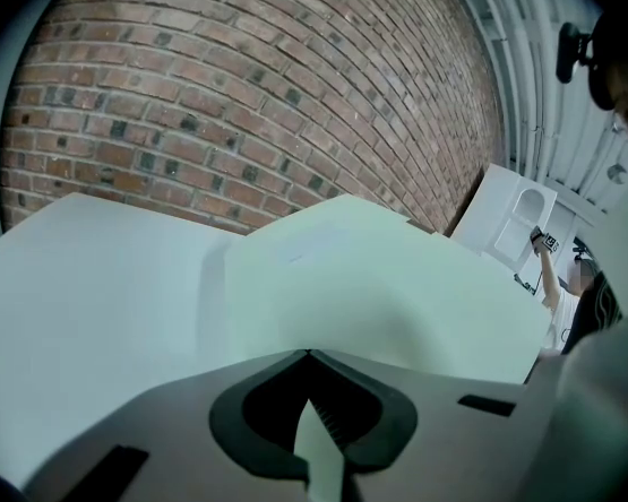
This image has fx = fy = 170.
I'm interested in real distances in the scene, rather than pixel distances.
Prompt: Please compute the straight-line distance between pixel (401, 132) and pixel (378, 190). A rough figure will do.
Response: 245 mm.

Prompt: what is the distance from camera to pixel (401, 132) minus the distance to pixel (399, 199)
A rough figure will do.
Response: -181 mm.

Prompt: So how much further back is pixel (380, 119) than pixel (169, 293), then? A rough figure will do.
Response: 293 mm.

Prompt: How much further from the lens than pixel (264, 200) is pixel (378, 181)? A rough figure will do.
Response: 146 mm.

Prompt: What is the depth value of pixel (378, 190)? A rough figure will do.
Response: 645 mm.

